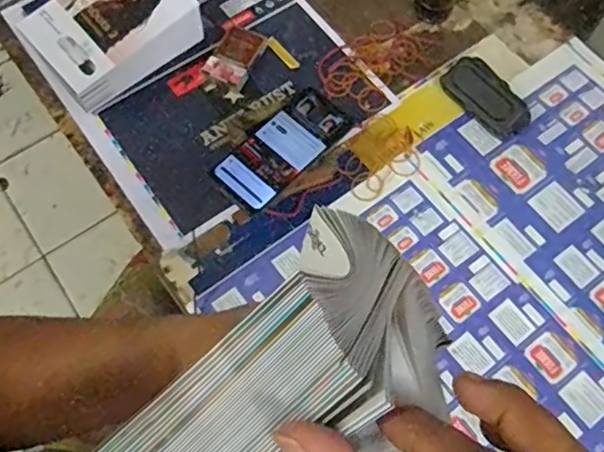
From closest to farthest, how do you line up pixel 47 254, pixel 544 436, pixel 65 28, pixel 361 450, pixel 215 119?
pixel 544 436 → pixel 361 450 → pixel 65 28 → pixel 215 119 → pixel 47 254

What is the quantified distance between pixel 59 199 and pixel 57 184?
0.04m

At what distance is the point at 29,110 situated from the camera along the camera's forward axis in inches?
62.25

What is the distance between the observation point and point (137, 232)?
0.66 m

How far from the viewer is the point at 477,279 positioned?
63.8 centimetres

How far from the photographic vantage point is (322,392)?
199mm

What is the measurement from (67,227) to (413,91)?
3.406 ft

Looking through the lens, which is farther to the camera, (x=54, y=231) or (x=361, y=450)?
(x=54, y=231)

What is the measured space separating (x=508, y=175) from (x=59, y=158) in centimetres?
123.1

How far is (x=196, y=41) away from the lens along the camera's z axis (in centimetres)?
74.9

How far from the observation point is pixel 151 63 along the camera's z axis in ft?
2.34

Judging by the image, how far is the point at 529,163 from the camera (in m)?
0.69

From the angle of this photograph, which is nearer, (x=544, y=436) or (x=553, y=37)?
(x=544, y=436)

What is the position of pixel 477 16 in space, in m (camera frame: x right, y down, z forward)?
(0.235, -0.280, 0.780)

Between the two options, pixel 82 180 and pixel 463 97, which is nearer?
pixel 463 97

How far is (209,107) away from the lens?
2.369 ft

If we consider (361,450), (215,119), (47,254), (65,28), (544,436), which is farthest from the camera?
(47,254)

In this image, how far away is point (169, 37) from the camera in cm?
70.3

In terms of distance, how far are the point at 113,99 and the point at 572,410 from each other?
0.62m

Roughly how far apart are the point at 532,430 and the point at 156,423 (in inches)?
5.68

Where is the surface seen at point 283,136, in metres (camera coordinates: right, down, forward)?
(-0.020, -0.098, 0.644)

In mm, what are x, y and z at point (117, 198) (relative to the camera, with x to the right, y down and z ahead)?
(-210, -31, 668)
